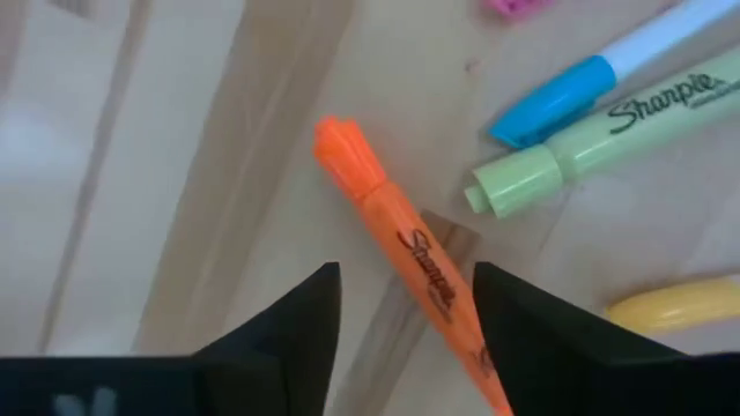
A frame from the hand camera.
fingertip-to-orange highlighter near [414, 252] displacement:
right: 0.002 m, up: 0.006 m, forward: 0.002 m
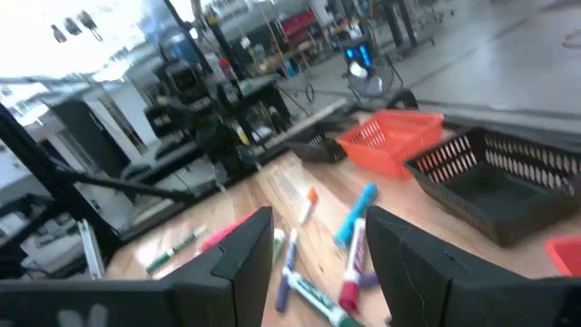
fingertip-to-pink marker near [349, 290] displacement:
right: 0.047 m, down: 0.166 m, forward: 0.135 m
